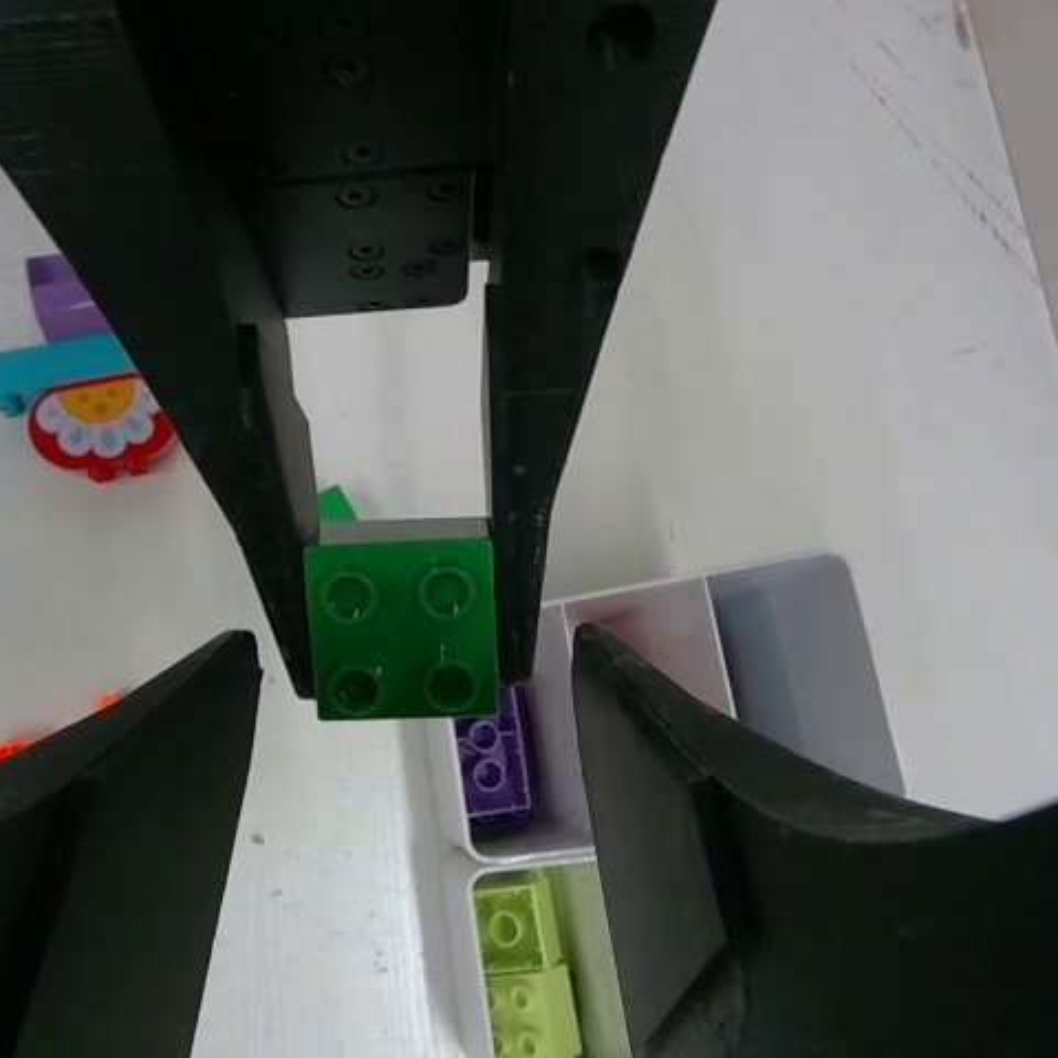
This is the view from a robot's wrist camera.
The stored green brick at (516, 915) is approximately 32 millimeters in width.
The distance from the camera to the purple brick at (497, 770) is 367 millimeters.
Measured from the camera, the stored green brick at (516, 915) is 344 millimeters away.
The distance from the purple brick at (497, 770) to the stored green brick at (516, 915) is 57 millimeters.
